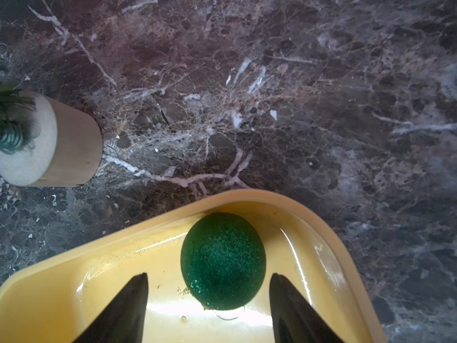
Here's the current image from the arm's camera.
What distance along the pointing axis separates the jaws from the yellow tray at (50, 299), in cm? about 3.8 cm
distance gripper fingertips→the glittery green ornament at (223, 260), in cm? about 1.7 cm
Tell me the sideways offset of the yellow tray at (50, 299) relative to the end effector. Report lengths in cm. 13.3 cm left
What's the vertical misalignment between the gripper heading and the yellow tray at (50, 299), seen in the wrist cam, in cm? 7.1 cm down
